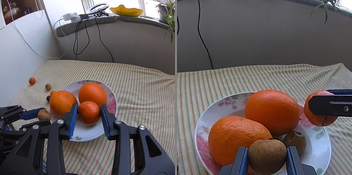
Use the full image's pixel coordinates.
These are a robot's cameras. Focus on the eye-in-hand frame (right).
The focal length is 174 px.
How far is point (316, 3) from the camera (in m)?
0.504
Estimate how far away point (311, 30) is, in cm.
56.9
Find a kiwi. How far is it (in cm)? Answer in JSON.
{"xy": [267, 157], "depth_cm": 10.5}
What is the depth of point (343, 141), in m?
0.271
